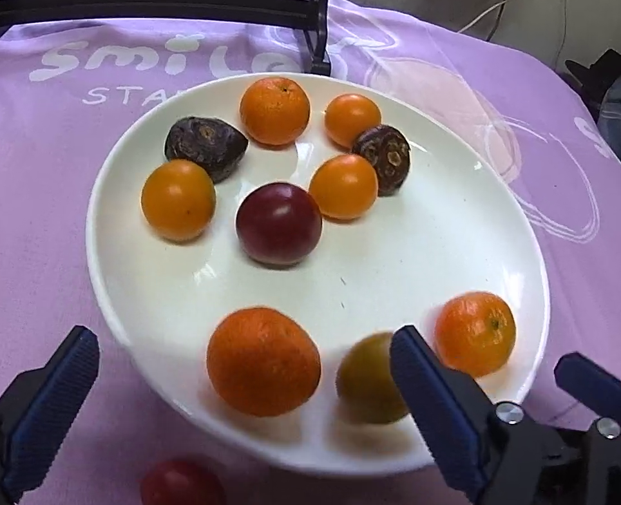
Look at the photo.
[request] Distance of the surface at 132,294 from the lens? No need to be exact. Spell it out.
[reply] Sixteen centimetres
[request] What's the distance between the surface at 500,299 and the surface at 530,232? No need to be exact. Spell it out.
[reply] Eight centimetres
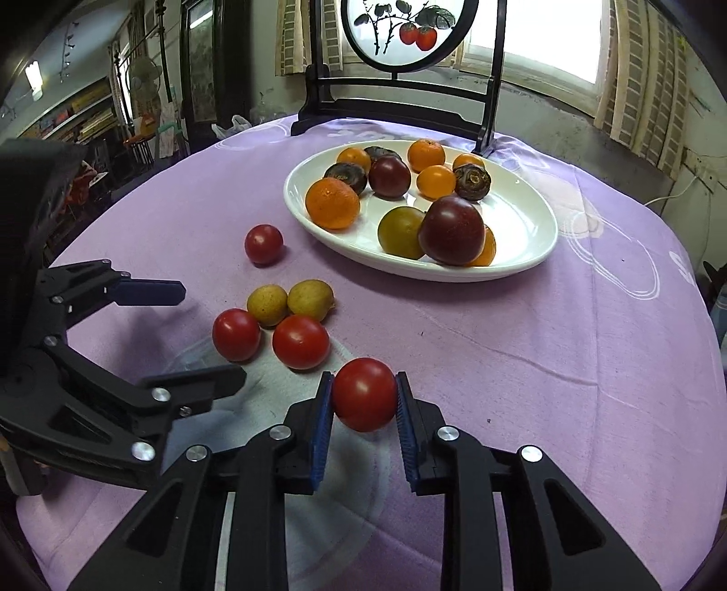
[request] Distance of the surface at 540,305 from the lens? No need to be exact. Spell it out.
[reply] Eighteen centimetres
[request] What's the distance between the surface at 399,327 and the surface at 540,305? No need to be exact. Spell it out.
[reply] Eleven centimetres
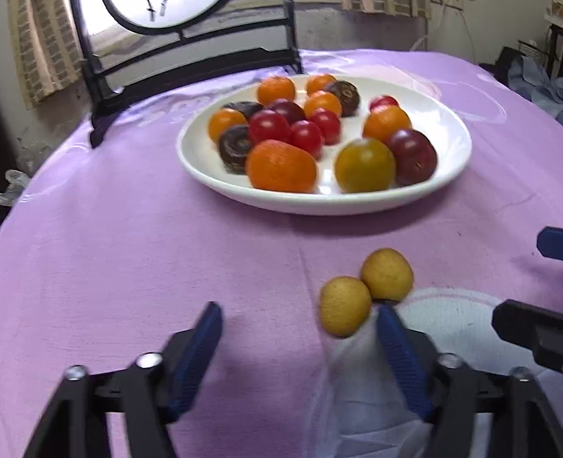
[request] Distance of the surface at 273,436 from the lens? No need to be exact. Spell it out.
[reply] Nine centimetres
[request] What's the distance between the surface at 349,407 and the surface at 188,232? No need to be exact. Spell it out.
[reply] Fifteen centimetres
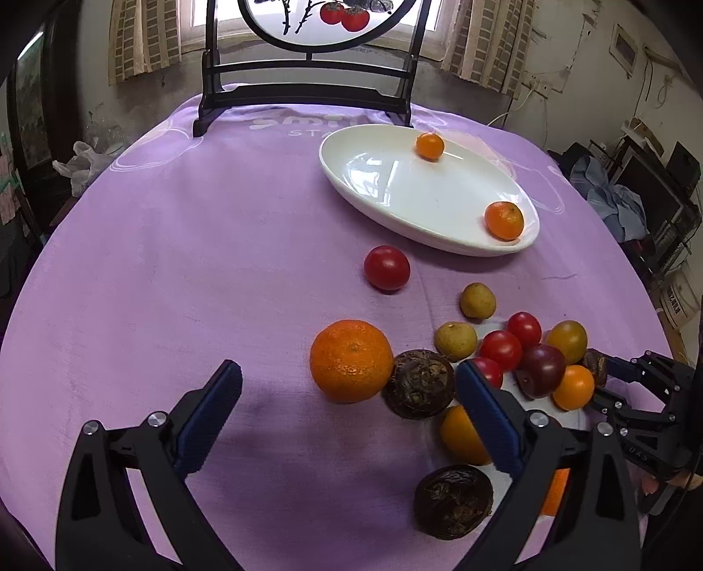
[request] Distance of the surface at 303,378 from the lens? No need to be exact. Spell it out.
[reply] Fifteen centimetres
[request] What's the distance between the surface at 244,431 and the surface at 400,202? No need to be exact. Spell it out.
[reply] Twenty-three centimetres
